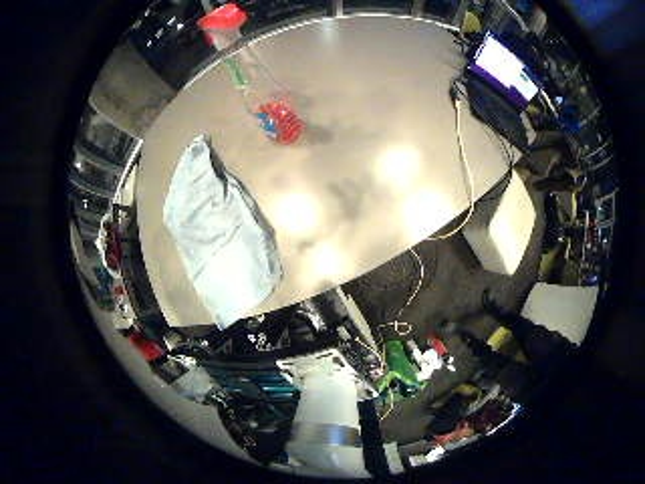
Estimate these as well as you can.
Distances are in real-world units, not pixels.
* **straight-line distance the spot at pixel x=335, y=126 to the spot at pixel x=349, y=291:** 37.4 inches
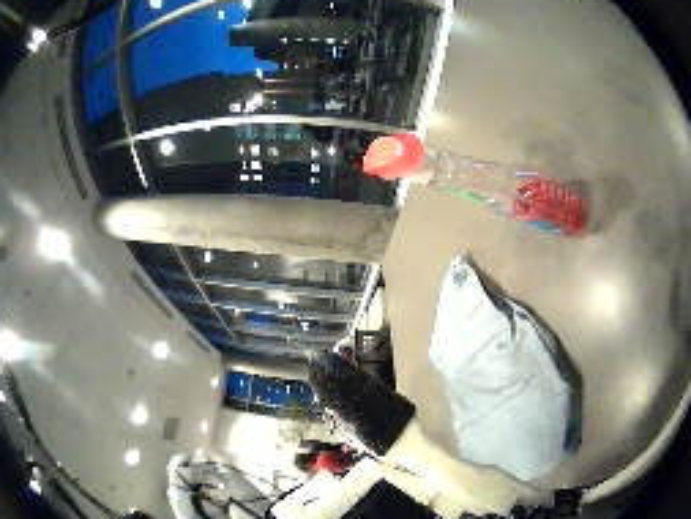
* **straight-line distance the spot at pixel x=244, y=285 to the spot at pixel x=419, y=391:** 141.1 inches
